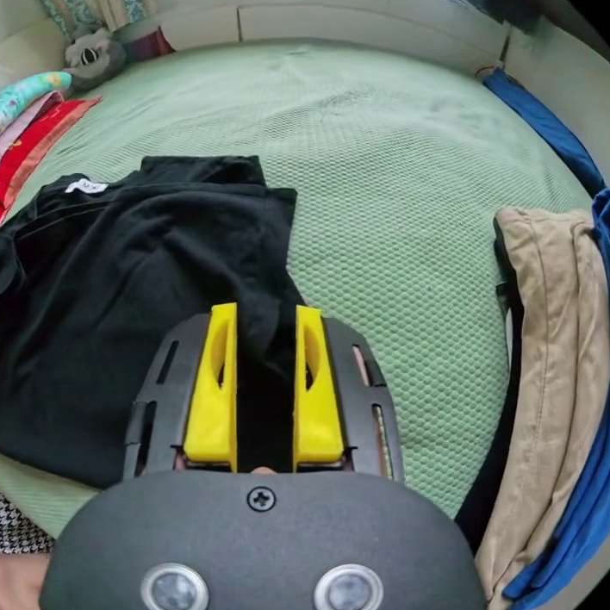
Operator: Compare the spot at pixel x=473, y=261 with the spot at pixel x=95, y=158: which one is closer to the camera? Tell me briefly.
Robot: The spot at pixel x=473, y=261 is in front.
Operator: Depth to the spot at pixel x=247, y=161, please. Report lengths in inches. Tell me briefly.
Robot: Roughly 9.9 in from the viewpoint.
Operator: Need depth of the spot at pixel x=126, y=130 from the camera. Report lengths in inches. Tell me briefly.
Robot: Approximately 13.1 in.
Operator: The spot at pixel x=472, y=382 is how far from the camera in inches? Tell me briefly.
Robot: It's 7.0 in away.
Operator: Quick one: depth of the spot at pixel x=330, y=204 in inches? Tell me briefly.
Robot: Estimated at 9.7 in.
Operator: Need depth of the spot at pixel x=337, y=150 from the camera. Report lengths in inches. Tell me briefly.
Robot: The spot at pixel x=337, y=150 sits about 11.1 in away.
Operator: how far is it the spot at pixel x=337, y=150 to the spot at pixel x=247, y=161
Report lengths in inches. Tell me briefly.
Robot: They're about 4.7 in apart.
